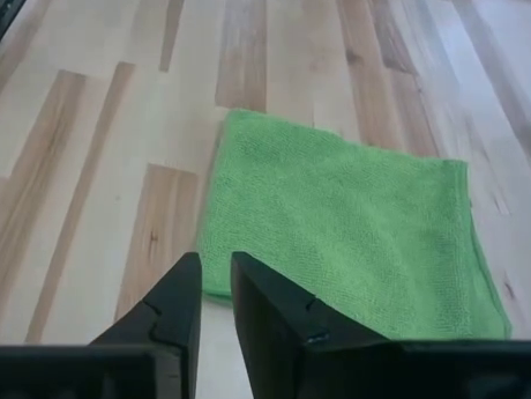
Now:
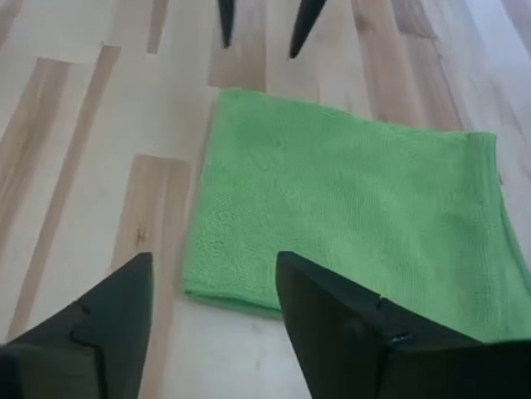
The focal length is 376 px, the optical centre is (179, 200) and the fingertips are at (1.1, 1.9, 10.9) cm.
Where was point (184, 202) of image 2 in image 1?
[193, 210]
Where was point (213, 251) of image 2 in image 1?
[221, 254]
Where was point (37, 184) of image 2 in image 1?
[58, 187]
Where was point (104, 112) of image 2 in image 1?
[120, 124]
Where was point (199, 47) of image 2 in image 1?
[207, 70]
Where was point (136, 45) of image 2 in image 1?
[150, 64]
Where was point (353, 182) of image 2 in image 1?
[344, 198]
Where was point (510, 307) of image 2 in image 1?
[477, 312]
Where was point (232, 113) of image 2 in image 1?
[238, 132]
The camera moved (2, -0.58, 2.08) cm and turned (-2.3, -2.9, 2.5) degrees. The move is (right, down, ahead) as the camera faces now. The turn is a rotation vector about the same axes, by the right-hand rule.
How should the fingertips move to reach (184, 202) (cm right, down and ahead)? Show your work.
In image 1: (193, 210)
Lens distortion: small
Corrected for the turn = (193, 210) rotated by (2.3, 2.9, -2.5) degrees = (212, 194)
Shift in x = 212 - 184 = 28 px
Pixels from centre = 212 - 179 = 33 px
Depth = (focal length * move right - pixels from centre * move ahead) / shift = (376 * 2 - 33 * 2.08) / 28 = (752 - 68.64) / 28 = 683.36 / 28 = 24.4 cm
Right of the camera = (x - centre x) * depth / focal length = (184 - 179) * 24.4 / 376 = 0.3 cm
Down from the camera = (y - centre y) * depth / focal length = (202 - 200) * 24.4 / 376 = 0.1 cm
From the fingertips = (right, down, depth) - fingertips = (0.3, 0.1, 24.4) - (1.1, 1.9, 10.9) = (-0.8, -1.8, 13.5) cm
Would the fingertips close on that exact spot? no
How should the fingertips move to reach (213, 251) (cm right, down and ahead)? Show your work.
In image 1: (221, 254)
Lens distortion: small
Corrected for the turn = (221, 254) rotated by (2.3, 2.9, -2.5) degrees = (242, 237)
Shift in x = 242 - 213 = 29 px
Pixels from centre = 242 - 179 = 63 px
Depth = (focal length * move right - pixels from centre * move ahead) / shift = (376 * 2 - 63 * 2.08) / 29 = (752 - 131.04) / 29 = 620.96 / 29 = 21.4 cm
Right of the camera = (x - centre x) * depth / focal length = (213 - 179) * 21.4 / 376 = 1.9 cm
Down from the camera = (y - centre y) * depth / focal length = (251 - 200) * 21.4 / 376 = 2.9 cm
From the fingertips = (right, down, depth) - fingertips = (1.9, 2.9, 21.4) - (1.1, 1.9, 10.9) = (0.8, 1.0, 10.5) cm
Would the fingertips close on that exact spot? no
